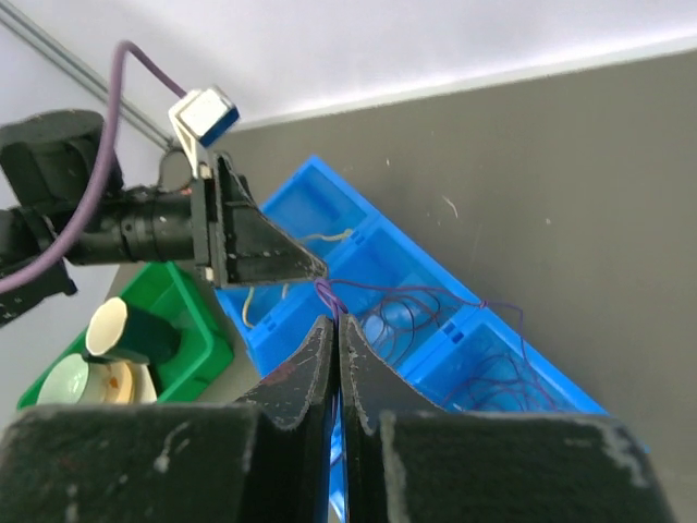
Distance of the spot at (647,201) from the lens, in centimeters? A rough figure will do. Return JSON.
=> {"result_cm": 45}
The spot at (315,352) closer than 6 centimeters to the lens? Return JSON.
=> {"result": false}
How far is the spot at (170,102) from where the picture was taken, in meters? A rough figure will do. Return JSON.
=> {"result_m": 0.89}
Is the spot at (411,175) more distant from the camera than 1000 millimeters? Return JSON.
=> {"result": false}
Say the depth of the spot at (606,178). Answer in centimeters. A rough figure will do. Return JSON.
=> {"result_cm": 48}
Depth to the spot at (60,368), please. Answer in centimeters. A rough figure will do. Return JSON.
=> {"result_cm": 67}
